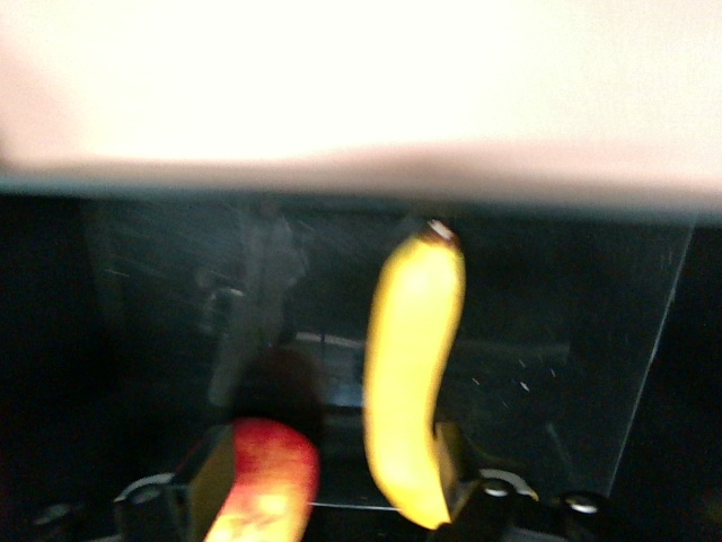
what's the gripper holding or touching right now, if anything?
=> looks like it's touching a fruit, grip unclear
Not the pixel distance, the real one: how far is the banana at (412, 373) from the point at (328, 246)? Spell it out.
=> seven centimetres
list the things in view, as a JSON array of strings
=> ["banana", "red and yellow fruit", "gripper fingers", "dark shiny surface", "bright pale surface"]
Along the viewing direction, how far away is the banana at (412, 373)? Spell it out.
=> twenty centimetres
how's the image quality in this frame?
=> blurry, with the top overexposed
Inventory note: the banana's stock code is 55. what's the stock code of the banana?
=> 55
